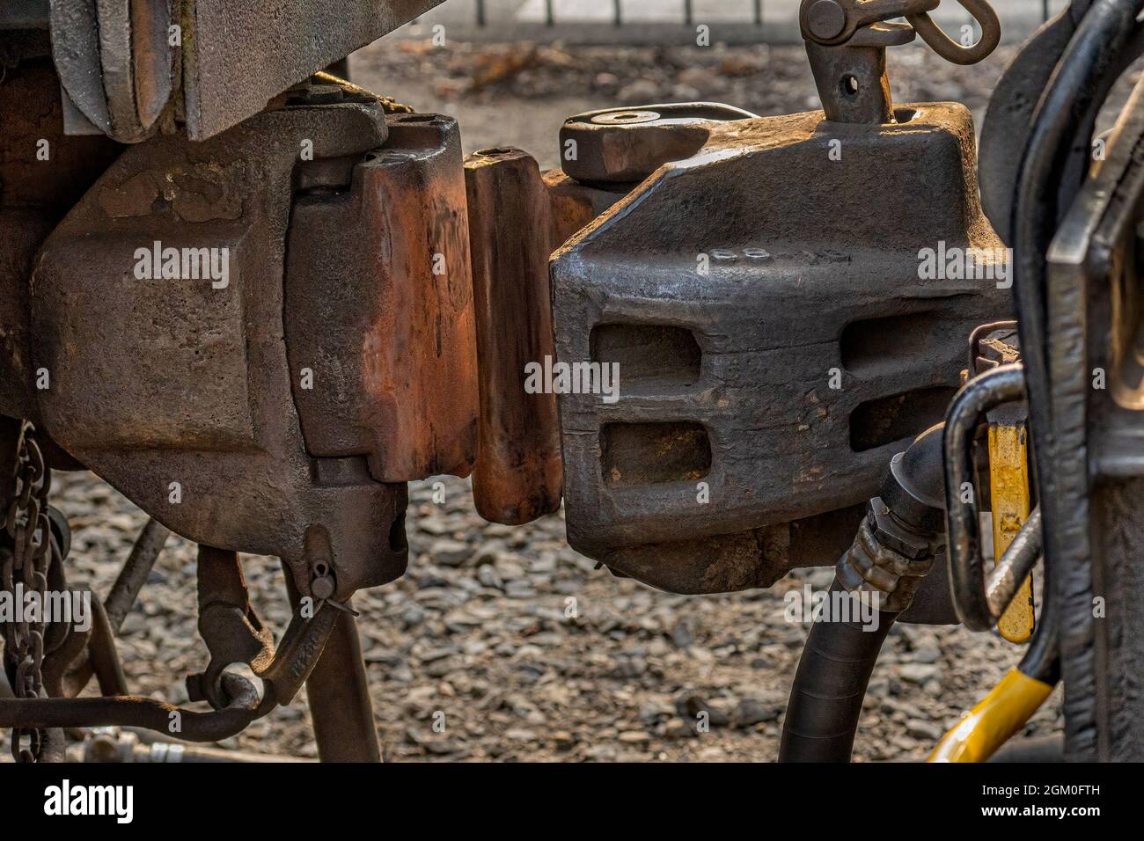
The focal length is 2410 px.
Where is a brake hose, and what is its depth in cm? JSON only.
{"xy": [893, 587], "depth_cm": 179.8}
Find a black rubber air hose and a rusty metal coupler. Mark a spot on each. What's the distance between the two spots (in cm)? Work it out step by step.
Black rubber air hose: at (832, 689), depth ~ 188.5 cm
Rusty metal coupler: at (766, 314), depth ~ 180.2 cm
Gap across the image ~ 29.6 cm
Depth gap = 188.5 - 180.2 = 8.3 cm
Total distance = sqrt(gap across the image**2 + depth gap**2) = sqrt(29.6**2 + 8.3**2) = 30.7 cm
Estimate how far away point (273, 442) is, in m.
1.91
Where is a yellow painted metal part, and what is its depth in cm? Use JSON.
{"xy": [1010, 517], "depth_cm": 166.9}
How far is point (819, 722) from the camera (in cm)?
189.9
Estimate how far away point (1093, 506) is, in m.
1.42
